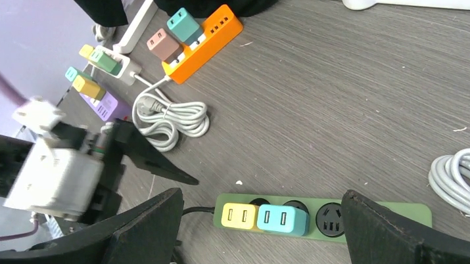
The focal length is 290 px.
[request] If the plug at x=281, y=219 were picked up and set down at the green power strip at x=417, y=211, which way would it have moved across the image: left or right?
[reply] right
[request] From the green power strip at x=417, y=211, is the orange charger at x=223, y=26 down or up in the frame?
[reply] up
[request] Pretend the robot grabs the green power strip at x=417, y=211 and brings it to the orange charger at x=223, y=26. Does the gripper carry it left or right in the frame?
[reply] left
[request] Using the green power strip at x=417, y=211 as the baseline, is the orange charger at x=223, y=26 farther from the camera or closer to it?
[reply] farther
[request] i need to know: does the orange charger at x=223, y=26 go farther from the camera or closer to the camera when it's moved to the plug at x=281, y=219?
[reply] closer
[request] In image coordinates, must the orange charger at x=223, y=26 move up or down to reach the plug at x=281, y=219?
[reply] down
